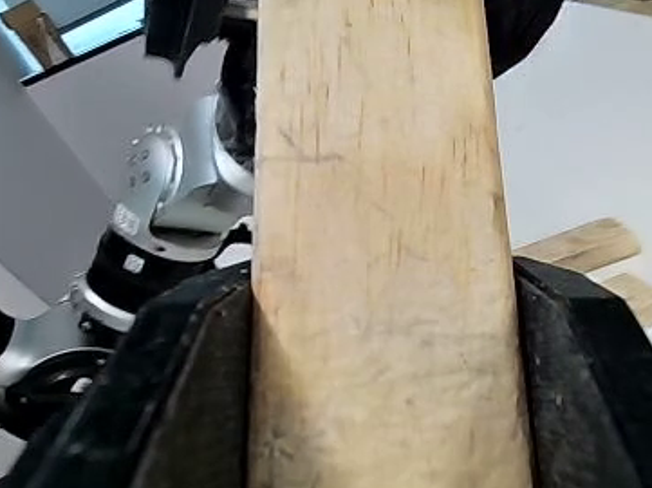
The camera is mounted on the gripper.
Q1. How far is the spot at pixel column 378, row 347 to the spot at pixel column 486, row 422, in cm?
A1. 2 cm

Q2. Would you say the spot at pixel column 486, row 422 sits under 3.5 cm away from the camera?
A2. no

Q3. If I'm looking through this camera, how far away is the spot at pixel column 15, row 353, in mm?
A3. 354 mm

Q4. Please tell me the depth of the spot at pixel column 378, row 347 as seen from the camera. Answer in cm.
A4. 8 cm

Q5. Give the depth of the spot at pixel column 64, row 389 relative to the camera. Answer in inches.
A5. 14 in

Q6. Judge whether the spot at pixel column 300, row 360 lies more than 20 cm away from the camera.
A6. no

